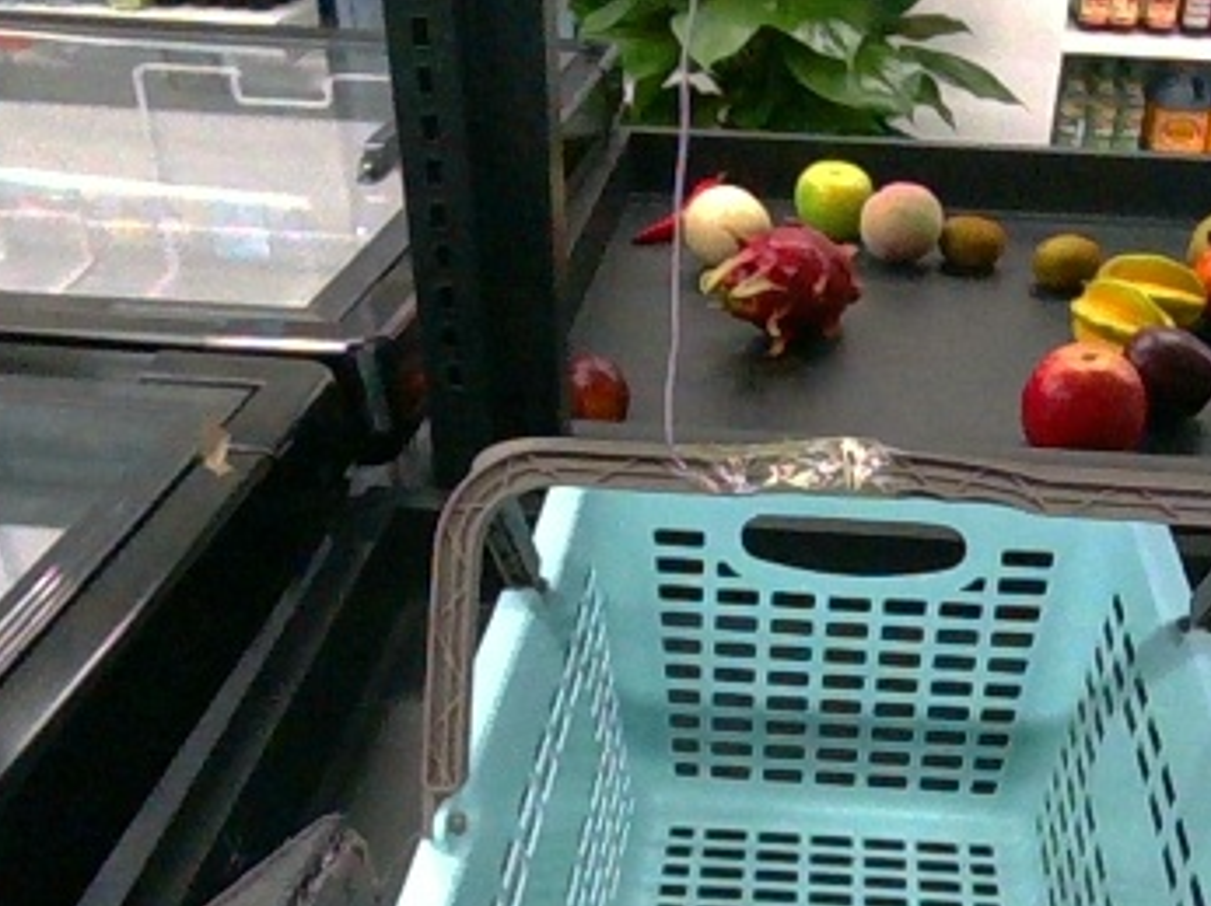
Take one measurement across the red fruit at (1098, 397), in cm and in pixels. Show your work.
True size ≈ 9.5 cm
Opposite edges: (1023, 397), (1146, 397)
Size in pixels = 1146 − 1023 = 123 px
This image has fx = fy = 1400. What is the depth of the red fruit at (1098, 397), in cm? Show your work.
Distance from the camera = focal length × true size ÷ size in pixels = 1400 × 9.5 ÷ 123 = 108.1 cm
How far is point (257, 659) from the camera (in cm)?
75.9
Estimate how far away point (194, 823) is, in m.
0.653
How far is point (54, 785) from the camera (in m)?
0.579
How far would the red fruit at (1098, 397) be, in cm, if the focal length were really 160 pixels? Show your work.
Distance from the camera = focal length × true size ÷ size in pixels = 160 × 9.5 ÷ 123 = 12.4 cm
